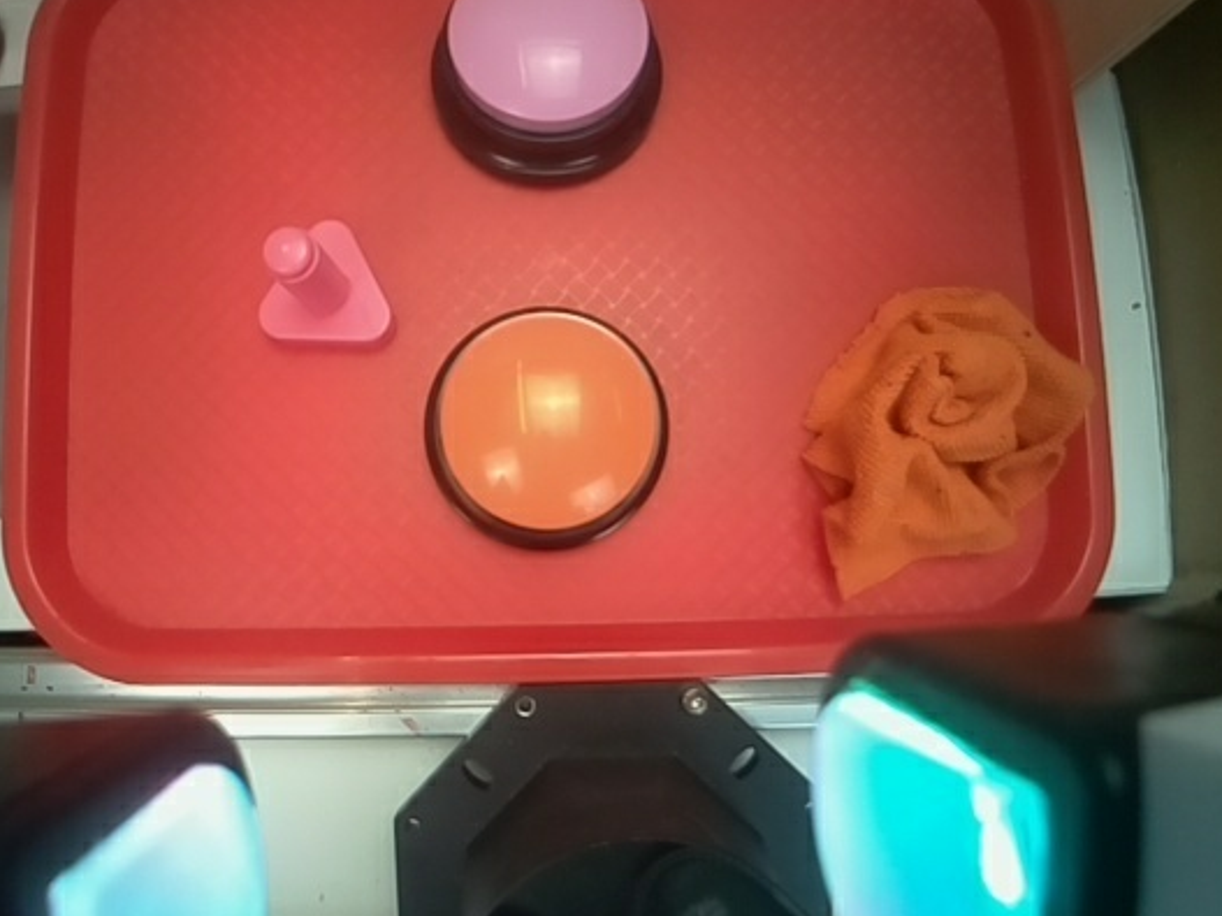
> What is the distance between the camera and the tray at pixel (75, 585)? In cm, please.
27 cm
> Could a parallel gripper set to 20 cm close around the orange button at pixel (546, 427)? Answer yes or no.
yes
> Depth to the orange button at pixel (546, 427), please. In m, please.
0.24 m
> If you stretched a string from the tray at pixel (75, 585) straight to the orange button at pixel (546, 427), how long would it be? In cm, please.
18 cm
